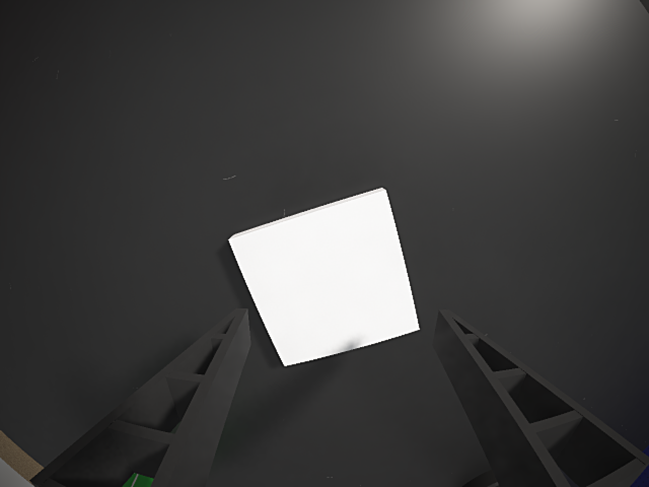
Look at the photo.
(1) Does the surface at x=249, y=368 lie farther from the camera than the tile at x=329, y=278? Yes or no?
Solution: Yes.
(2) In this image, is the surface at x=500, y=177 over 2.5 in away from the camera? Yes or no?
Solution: Yes.
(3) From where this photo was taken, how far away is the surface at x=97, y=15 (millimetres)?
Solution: 120 mm.
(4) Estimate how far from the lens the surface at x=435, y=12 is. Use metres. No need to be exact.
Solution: 0.13 m.
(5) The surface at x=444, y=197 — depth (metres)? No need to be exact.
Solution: 0.15 m.
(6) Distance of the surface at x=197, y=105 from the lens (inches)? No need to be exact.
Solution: 6 in.
